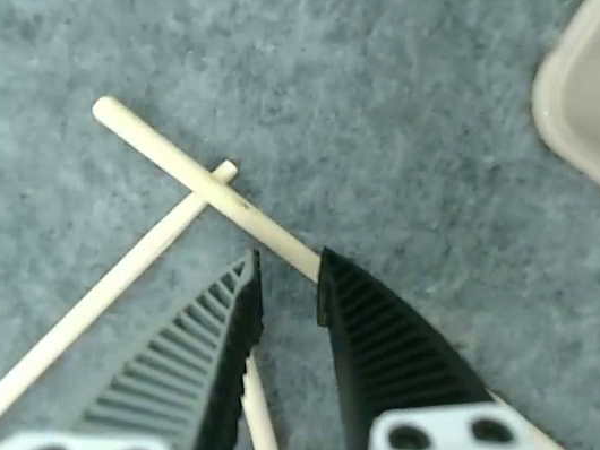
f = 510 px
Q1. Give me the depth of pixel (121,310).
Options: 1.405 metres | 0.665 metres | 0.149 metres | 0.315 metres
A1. 0.149 metres

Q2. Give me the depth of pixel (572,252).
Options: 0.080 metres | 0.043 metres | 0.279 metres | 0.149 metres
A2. 0.149 metres

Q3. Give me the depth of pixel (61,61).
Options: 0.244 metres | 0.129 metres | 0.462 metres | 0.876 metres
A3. 0.129 metres

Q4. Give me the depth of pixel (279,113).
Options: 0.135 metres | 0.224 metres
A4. 0.135 metres

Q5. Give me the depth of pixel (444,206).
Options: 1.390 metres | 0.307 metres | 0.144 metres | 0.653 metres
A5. 0.144 metres

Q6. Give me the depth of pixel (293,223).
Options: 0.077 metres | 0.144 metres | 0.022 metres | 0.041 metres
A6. 0.144 metres

